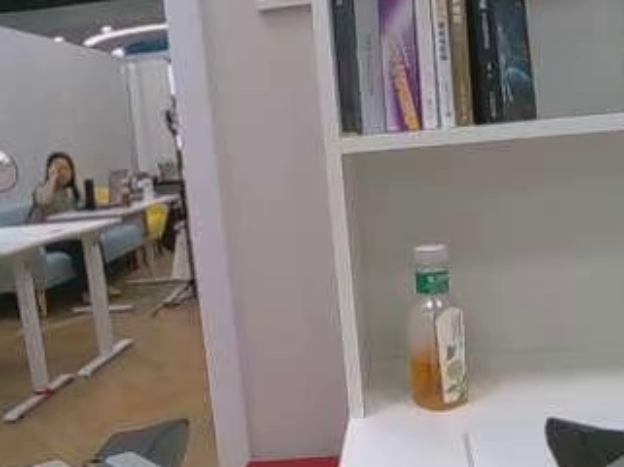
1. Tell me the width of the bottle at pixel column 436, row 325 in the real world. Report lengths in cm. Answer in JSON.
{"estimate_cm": 6.3}
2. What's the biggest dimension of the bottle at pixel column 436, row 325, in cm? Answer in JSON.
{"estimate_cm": 20.0}
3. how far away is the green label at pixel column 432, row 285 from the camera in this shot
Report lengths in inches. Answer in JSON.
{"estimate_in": 36.7}
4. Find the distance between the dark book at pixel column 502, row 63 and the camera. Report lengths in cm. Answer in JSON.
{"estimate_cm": 93.2}
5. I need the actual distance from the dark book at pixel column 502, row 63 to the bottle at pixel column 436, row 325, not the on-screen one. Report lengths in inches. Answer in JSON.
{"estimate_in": 12.9}
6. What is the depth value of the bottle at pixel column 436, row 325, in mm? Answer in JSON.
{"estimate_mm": 923}
